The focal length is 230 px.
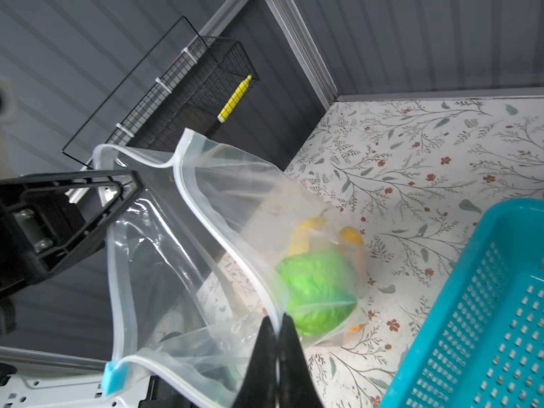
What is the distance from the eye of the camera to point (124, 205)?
0.174 metres

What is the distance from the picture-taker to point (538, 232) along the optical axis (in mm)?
236

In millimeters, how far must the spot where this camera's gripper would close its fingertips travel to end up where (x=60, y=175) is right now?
172

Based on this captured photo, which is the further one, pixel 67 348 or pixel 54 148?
pixel 67 348

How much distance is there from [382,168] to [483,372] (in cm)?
34.3

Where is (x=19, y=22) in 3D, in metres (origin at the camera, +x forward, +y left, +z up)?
(0.389, 0.421, 0.286)

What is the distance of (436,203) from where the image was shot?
1.269 feet

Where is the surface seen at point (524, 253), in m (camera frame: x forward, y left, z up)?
(0.261, -0.297, -0.054)

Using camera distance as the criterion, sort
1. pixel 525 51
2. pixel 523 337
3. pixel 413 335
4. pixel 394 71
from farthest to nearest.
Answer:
pixel 394 71 → pixel 525 51 → pixel 413 335 → pixel 523 337

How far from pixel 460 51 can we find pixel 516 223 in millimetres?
372

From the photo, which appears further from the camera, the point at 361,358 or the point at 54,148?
the point at 54,148

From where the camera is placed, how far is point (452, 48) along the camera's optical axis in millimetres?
438

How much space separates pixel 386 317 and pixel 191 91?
1.942 ft

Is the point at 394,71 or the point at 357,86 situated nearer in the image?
the point at 394,71

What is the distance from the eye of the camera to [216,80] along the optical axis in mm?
567

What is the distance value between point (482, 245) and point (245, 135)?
1.904ft

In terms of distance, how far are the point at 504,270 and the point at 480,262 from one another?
0.207 ft

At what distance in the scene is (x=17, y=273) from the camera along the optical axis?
0.515 feet

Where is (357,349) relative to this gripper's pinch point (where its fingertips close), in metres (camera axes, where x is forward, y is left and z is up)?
(0.260, -0.131, -0.163)

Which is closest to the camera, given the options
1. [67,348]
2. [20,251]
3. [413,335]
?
[20,251]

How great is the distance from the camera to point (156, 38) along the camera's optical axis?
488 millimetres

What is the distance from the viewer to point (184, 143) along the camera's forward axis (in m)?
0.132

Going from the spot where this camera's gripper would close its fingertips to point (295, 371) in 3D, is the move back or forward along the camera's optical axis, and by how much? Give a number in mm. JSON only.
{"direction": "back", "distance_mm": 28}

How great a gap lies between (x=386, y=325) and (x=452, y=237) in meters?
0.164

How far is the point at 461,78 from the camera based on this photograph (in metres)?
0.470

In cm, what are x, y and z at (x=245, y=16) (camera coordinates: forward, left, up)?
(58.0, 6.6, 45.2)

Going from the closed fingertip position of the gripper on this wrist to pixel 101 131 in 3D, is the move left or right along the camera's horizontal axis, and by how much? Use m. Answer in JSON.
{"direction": "left", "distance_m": 0.355}
